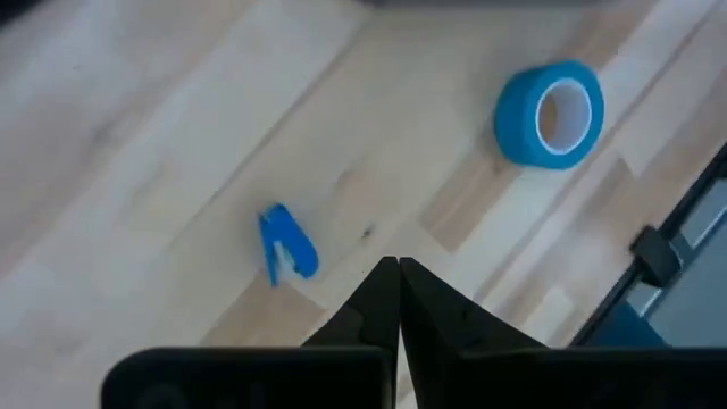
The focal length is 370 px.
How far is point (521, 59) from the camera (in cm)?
22.4
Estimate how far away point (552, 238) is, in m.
0.262
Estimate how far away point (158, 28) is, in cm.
16.0
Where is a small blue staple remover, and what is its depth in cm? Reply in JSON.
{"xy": [284, 245], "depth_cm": 18.5}
